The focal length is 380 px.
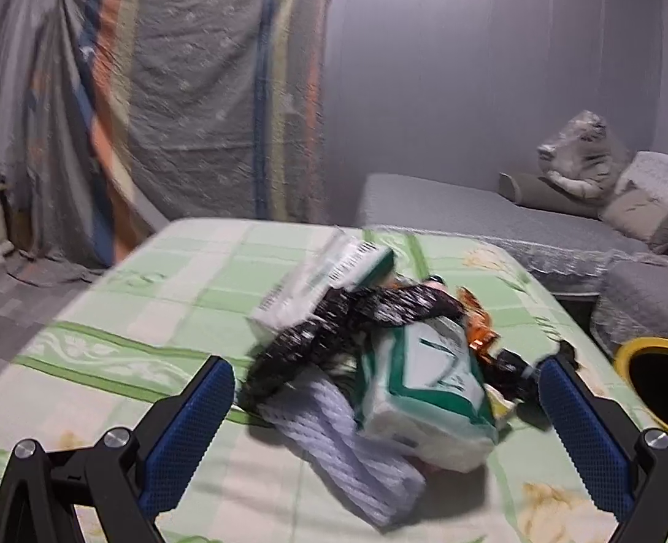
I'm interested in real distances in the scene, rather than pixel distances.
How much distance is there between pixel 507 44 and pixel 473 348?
2.097 metres

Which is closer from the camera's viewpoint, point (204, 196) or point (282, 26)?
point (282, 26)

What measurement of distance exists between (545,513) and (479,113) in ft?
6.893

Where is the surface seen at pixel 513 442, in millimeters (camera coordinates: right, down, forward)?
(146, 148, 270)

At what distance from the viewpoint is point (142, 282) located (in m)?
0.501

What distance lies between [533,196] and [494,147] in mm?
396

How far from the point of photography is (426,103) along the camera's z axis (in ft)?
6.183

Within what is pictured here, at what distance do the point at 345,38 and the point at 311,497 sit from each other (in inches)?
82.14

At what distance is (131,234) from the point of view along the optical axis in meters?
1.673

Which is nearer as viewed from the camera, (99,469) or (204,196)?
(99,469)

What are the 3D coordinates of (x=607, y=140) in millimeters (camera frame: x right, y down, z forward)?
(1534, -740, 1635)

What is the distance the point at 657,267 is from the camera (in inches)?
42.28

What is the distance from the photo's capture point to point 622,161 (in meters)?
1.708

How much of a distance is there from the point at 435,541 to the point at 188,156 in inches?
65.73

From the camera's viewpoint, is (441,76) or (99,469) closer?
(99,469)

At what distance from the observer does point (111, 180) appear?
5.155 ft

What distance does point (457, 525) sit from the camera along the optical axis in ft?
0.670

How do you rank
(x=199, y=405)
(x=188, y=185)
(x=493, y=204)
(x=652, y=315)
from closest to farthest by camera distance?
(x=199, y=405)
(x=652, y=315)
(x=188, y=185)
(x=493, y=204)

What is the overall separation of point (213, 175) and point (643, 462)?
5.569 ft

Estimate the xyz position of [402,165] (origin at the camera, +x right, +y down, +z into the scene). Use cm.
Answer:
(37.9, -59.7, 204.0)

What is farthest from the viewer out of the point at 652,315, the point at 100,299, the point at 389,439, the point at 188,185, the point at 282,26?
the point at 188,185

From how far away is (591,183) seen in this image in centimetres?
172.5

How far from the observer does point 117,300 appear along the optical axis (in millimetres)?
453
